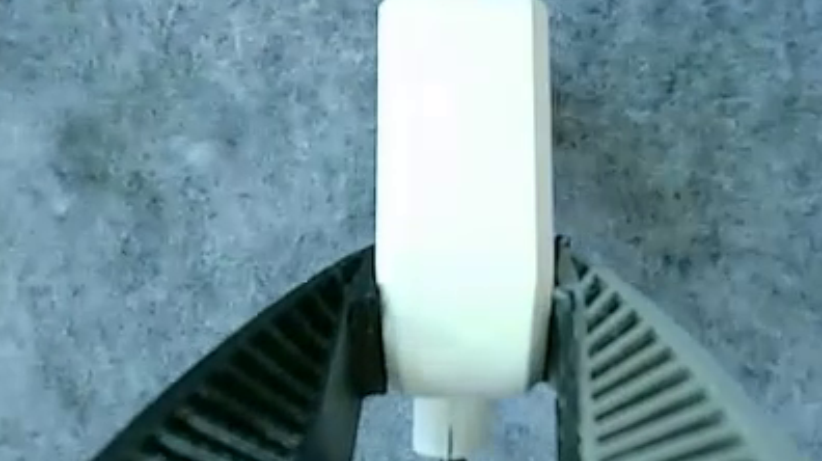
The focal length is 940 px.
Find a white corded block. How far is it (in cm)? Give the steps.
Pixel: (463, 252)
Edge pixels: (376, 223), (551, 223)
Apparent size = 551 - 376 = 175 px
True size ≈ 2.2 cm
Depth = focal length * true size / apparent size = 940 * 2.2 / 175 = 11.8 cm
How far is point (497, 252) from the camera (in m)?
0.116
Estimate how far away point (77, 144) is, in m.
0.164
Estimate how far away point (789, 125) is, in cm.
13.7
